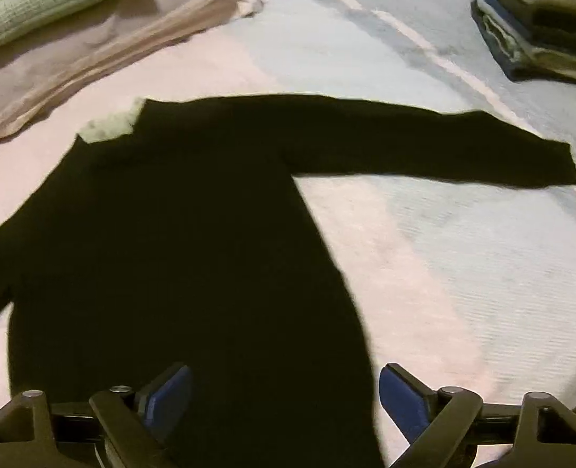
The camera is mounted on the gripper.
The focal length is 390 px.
Query: Which is nearest the camera out of point 183,19 and point 509,230?
Result: point 509,230
Query: At what distance from the camera does the bed at 525,254 appear? (Unit: cm)
Result: 36.7 centimeters
Query: Point 415,356 and the black sweater at 179,248: which one is nearer to the camera?
Result: point 415,356
